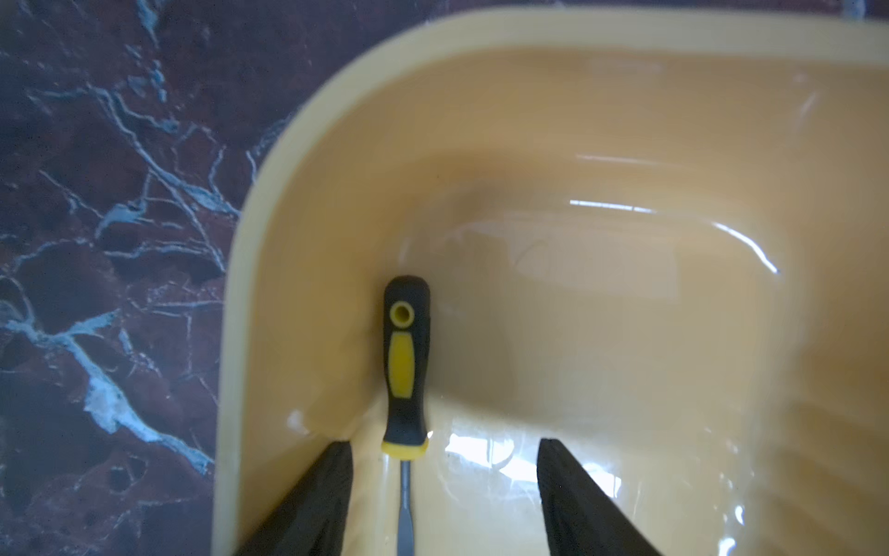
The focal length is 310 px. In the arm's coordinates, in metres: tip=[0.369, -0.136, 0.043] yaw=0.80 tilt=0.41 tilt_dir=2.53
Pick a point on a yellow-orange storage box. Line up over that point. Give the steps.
Yellow-orange storage box: pixel (626, 337)
Spot straight below the gripper: (448, 414)
Error right in the image ≈ 0.063 m
Error up in the image ≈ 0.029 m
Image right, in the arm's axes = (cos(yaw), sin(yaw)) = (cos(0.80), sin(0.80)) = (0.697, 0.717)
Image up, in the arm's axes = (-sin(yaw), cos(yaw)) = (-0.717, 0.697)
Move = error right * image right + error up * image up = 0.063 * (0.697, 0.717) + 0.029 * (-0.717, 0.697) = (0.023, 0.065) m
New position = tip + move = (0.369, -0.136) + (0.023, 0.065) = (0.392, -0.071) m
Length of the move = sqrt(0.023^2 + 0.065^2) = 0.069 m
Lined up before the move (within 0.02 m)? 0.069 >= 0.02, so no
